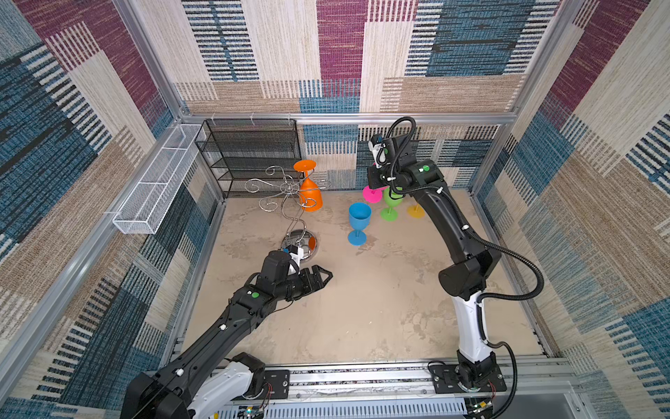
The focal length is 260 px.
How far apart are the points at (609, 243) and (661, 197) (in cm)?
14.9
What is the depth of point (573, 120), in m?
0.748
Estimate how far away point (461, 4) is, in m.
0.734
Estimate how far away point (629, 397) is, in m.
0.625
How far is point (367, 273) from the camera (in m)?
0.966
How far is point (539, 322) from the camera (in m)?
0.899
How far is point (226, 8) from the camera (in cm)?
71.9
